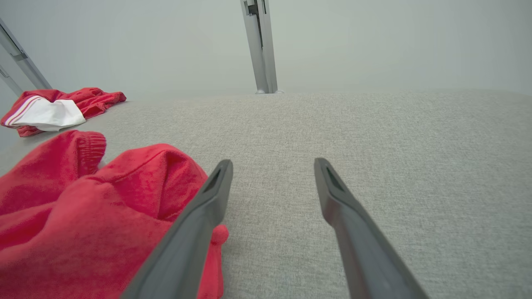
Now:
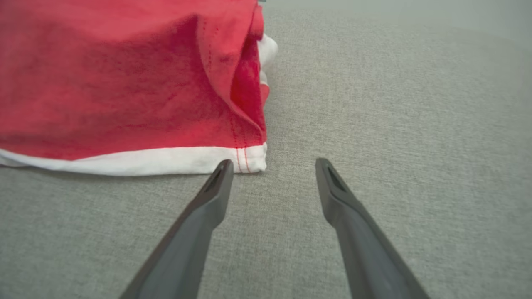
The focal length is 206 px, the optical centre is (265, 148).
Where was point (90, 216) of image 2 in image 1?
out of view
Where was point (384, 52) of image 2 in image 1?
[390, 147]
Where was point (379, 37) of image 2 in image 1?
[383, 127]
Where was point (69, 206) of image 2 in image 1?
out of view
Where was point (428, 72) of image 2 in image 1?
[438, 166]
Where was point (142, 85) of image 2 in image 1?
hidden
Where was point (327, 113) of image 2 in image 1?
hidden
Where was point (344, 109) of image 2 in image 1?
hidden
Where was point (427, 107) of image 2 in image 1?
[442, 214]
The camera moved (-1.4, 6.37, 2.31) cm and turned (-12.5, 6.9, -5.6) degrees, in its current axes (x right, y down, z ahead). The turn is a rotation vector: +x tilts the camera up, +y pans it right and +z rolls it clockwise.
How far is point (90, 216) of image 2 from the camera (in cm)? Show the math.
In image 1: out of view, so can't triangulate
Depth by eye ≈ 11.6 cm
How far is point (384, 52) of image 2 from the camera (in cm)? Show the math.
In image 1: (390, 147)
Lens distortion: small
Corrected for the turn = (390, 147) rotated by (12.5, -6.9, 5.6) degrees = (362, 113)
Disparity in y = 113 − 52 = 61 px
Pixels from centre = 113 − 148 = -35 px
Depth = (focal length × move down − pixels from centre × move ahead) / disparity = (206 × 6.37 − (-35) × 2.31) / 61 = (1312.22 − (-80.85)) / 61 = 1393.07 / 61 = 22.8 cm
